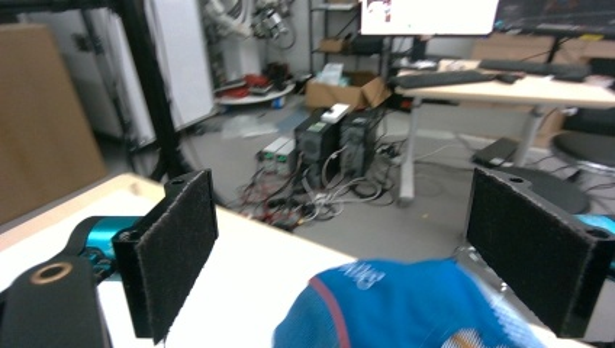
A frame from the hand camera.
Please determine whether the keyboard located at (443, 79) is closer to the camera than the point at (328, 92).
Yes
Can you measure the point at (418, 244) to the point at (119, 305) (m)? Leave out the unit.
1.271
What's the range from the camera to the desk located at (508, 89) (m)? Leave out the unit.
1.261
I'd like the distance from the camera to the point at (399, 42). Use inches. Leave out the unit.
112.4
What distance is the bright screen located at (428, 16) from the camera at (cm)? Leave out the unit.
145.5
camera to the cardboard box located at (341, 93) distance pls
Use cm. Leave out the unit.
254.7
